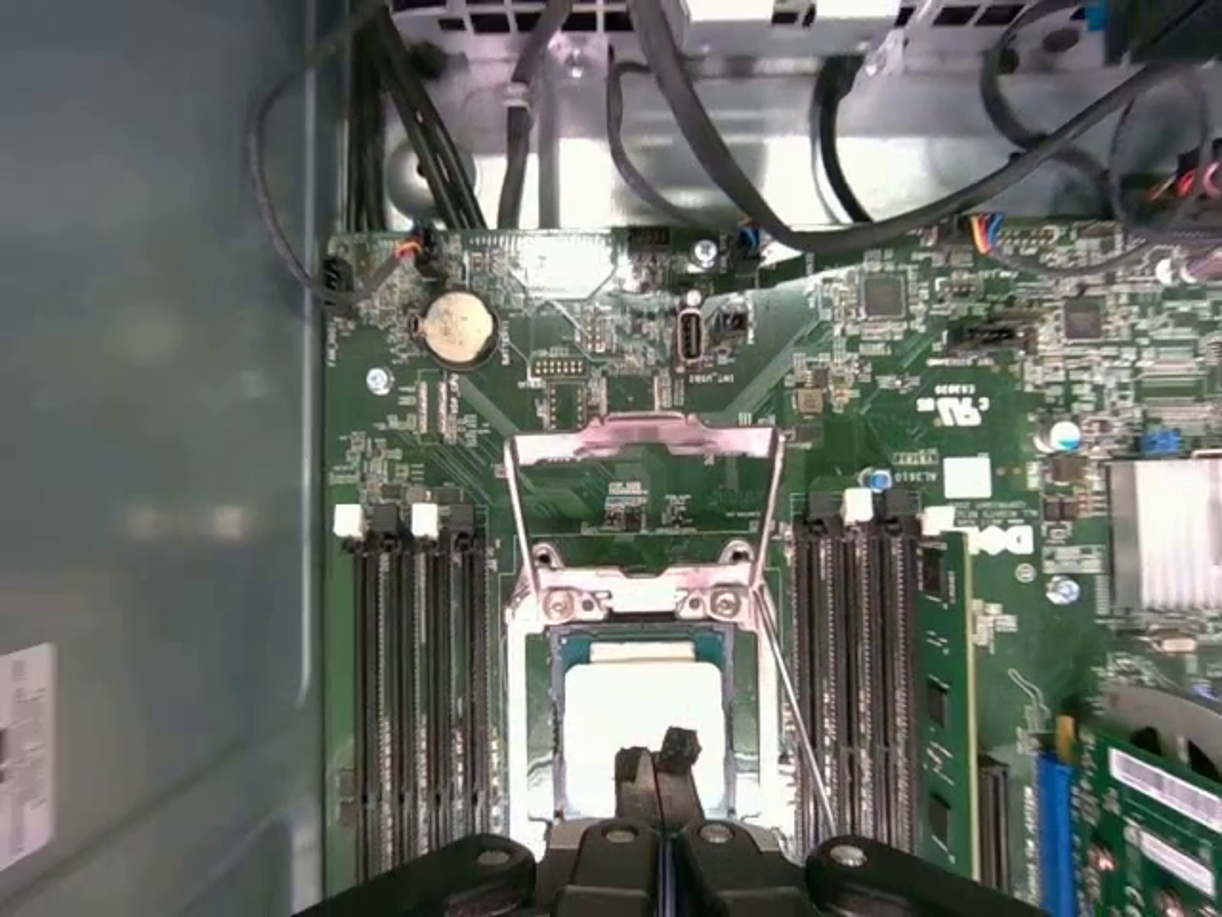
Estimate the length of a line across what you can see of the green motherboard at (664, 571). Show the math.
Actual span ~ 23.8 cm
Edge pixels: (325, 571), (1173, 571)
Span in pixels = 1173 - 325 = 848 px
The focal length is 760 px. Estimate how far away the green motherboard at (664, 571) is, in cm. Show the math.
Distance = focal length * actual span / span in pixels = 760 * 23.8 / 848 = 21.3 cm
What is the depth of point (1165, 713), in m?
0.173
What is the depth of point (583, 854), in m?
0.100
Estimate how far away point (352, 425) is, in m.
0.220
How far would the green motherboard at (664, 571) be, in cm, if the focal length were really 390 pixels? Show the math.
Distance = focal length * actual span / span in pixels = 390 * 23.8 / 848 = 10.9 cm
